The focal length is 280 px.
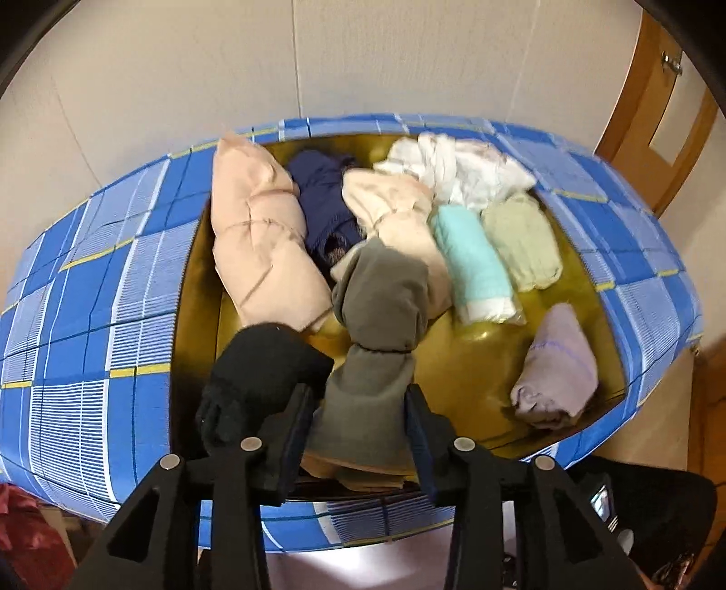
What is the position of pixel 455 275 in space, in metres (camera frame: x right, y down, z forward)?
(0.065, -0.028, 0.181)

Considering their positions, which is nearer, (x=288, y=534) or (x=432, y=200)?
(x=288, y=534)

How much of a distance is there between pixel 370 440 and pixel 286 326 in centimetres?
7.9

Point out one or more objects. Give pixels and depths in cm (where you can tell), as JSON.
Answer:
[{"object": "brown tray", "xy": [472, 336], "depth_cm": 18.8}, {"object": "blue plaid cloth", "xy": [91, 318]}]

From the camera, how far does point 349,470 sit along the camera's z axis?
0.105m

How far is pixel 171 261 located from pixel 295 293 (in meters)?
0.152

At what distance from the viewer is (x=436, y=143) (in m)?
0.208

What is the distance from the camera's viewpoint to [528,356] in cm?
16.1

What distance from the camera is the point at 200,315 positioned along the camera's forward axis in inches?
6.23

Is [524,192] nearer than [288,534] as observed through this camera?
No

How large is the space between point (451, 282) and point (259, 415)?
14.2cm

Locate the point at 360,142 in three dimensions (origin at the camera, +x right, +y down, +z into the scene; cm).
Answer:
(0.1, -17.1, 23.6)

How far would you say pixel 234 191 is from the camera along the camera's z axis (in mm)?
173

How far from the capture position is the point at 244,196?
0.562 feet

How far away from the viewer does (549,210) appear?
18.7 cm

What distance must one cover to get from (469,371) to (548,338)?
6.0 cm

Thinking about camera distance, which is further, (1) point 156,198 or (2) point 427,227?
(1) point 156,198

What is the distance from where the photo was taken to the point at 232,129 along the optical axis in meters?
0.330
